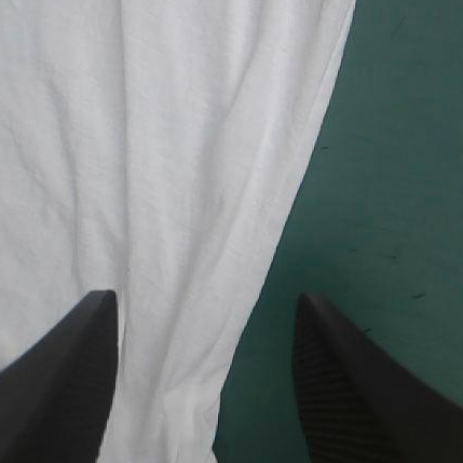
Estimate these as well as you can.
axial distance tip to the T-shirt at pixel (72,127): 8.2 in
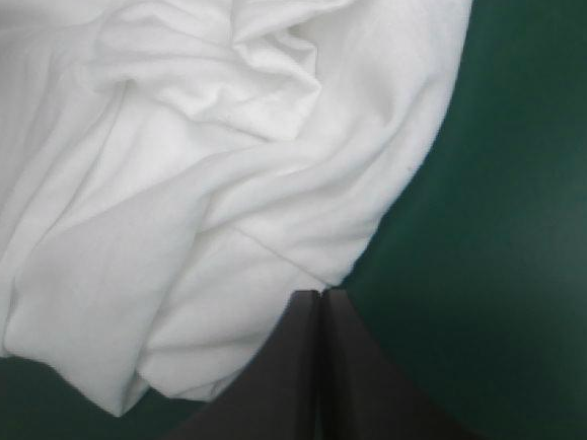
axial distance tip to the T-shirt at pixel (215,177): 1.3 in
